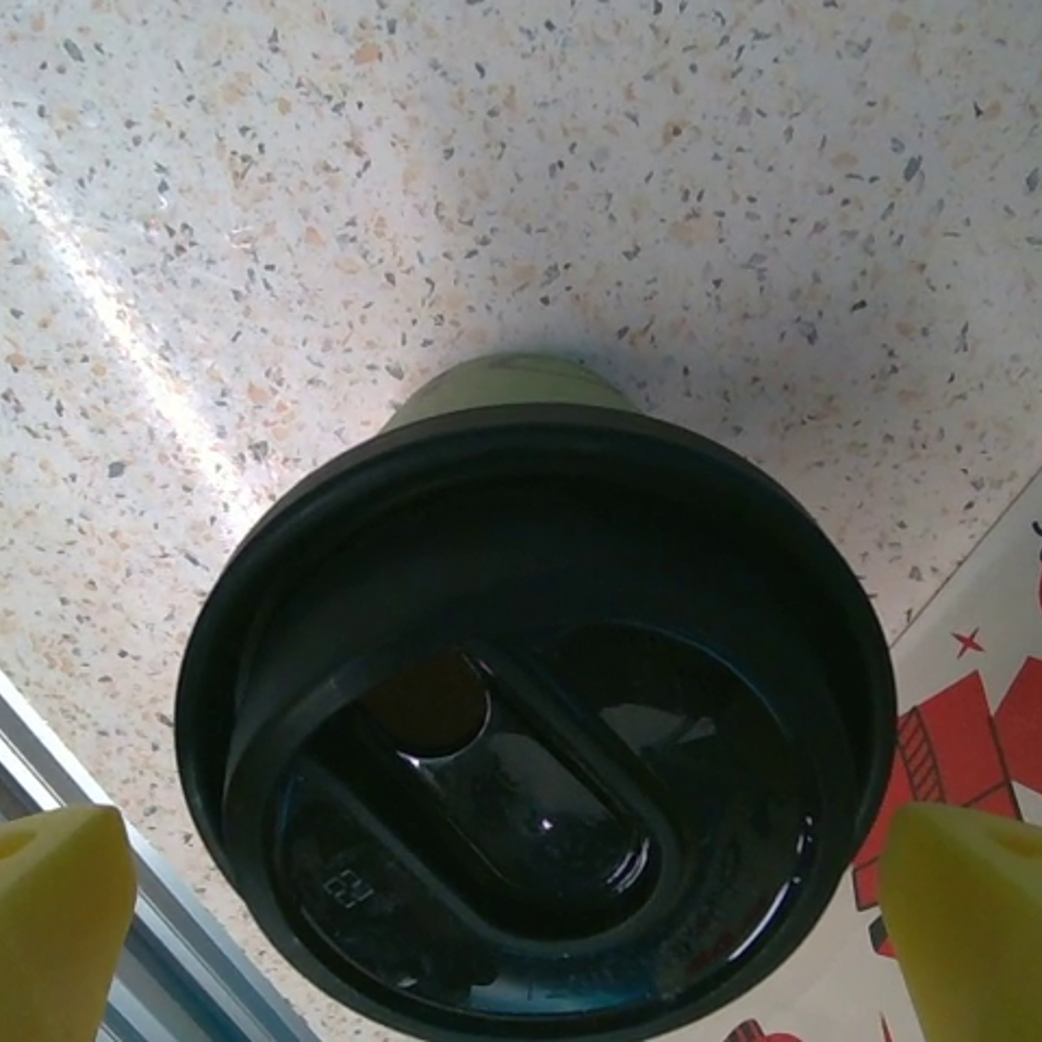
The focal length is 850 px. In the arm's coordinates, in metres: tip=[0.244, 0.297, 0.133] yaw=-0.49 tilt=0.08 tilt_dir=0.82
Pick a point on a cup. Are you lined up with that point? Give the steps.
Cup: pixel (532, 719)
Spot straight below the gripper: (503, 818)
Error right in the picture ≈ 0.003 m
Error up in the picture ≈ 0.014 m
Picture right, in the arm's axes = (cos(yaw), sin(yaw)) = (cos(-0.49), sin(-0.49)) = (0.882, -0.471)
Picture up, in the arm's axes = (-sin(yaw), cos(yaw)) = (0.471, 0.882)
Move = error right * picture right + error up * picture up = 0.003 * (0.882, -0.471) + 0.014 * (0.471, 0.882) = (0.009, 0.011) m
Goal = tip + move = (0.244, 0.297) + (0.009, 0.011) = (0.253, 0.308) m
Distance to move = sqrt(0.009^2 + 0.011^2) = 0.014 m
Lined up (within 0.02 m)? 0.014 < 0.02, so yes
